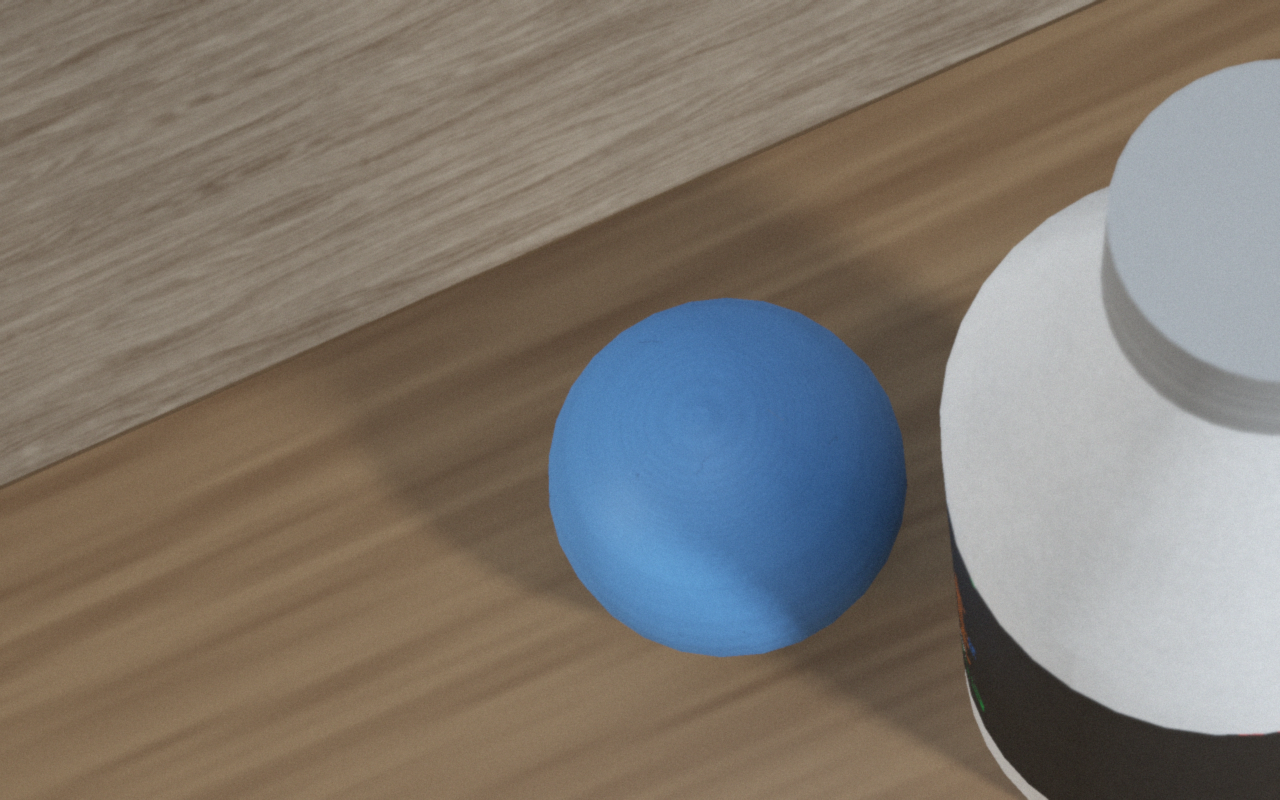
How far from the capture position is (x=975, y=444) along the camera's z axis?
0.681ft

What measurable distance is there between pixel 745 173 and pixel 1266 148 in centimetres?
19.8

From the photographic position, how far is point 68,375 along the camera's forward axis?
4.683ft

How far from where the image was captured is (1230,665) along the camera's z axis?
19.6 cm

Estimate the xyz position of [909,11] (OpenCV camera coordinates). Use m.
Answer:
(0.194, -0.280, 1.409)

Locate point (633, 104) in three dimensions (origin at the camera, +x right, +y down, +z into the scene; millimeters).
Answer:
(-5, -215, 1423)

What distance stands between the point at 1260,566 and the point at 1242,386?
0.031 meters

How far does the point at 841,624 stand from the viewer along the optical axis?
0.328m

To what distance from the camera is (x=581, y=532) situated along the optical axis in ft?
0.968

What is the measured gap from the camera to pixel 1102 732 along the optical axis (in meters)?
0.231

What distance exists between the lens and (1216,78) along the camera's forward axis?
0.556 feet

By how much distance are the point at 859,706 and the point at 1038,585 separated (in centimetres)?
12.3

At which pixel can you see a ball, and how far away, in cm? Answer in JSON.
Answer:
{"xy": [727, 477], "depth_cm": 28.2}

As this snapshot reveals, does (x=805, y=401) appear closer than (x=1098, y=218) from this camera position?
No

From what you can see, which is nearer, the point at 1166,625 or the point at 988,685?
the point at 1166,625

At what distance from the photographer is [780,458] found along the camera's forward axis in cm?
28.3
